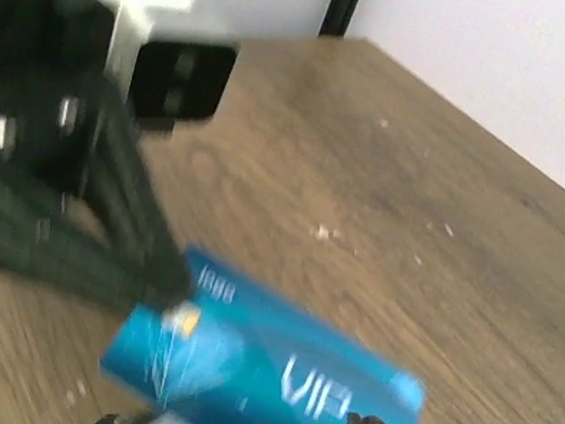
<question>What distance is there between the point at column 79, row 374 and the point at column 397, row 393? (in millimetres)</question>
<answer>210mm</answer>
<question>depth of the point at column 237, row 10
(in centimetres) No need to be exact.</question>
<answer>80cm</answer>
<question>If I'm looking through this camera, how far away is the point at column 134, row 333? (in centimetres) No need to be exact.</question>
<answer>14cm</answer>
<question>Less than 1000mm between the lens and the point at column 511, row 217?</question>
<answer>Yes</answer>
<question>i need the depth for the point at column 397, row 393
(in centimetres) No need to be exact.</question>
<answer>16cm</answer>
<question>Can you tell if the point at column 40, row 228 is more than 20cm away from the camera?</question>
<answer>No</answer>
